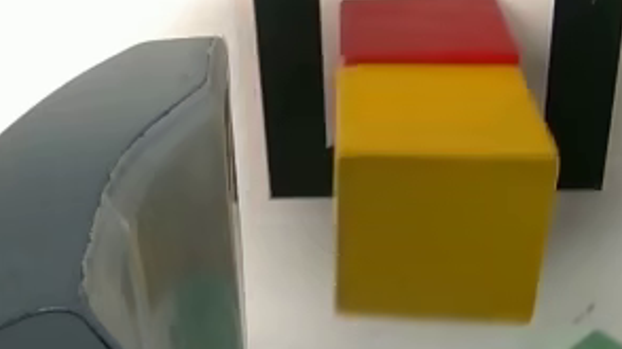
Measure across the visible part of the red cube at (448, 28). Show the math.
True size: about 4.0 cm
Edges: (339, 30), (510, 28)
Apparent size = sqrt((510 - 339)^2 + (30 - 28)^2) = 171 px
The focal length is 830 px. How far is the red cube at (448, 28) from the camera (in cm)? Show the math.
Depth = focal length * true size / apparent size = 830 * 4.0 / 171 = 19.4 cm
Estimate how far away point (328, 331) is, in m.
0.278
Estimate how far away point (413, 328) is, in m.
0.274
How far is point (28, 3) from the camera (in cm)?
23.5
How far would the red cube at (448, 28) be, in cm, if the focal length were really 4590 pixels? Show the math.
Depth = focal length * true size / apparent size = 4590 * 4.0 / 171 = 107.4 cm
